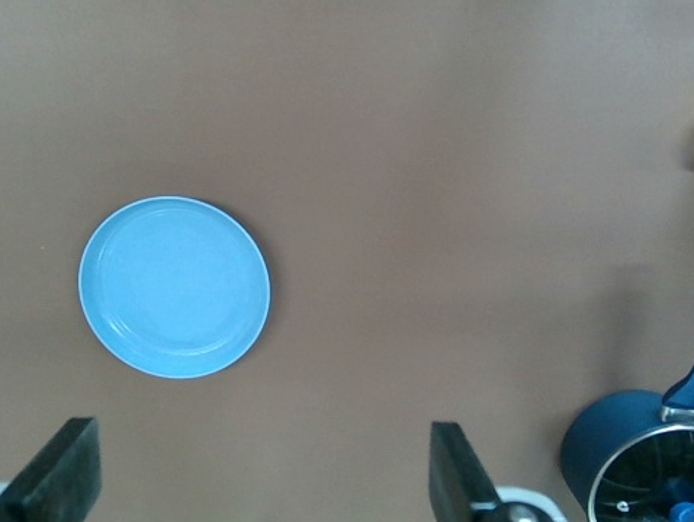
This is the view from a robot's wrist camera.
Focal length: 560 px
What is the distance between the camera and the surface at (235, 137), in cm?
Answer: Approx. 56.0 cm
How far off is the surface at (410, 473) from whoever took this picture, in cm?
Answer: Approx. 67.8 cm
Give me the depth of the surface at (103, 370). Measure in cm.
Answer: Approx. 61.8 cm
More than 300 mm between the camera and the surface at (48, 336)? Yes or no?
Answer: Yes
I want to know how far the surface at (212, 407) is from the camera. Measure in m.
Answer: Approx. 0.639 m
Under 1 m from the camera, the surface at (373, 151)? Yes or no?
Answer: Yes
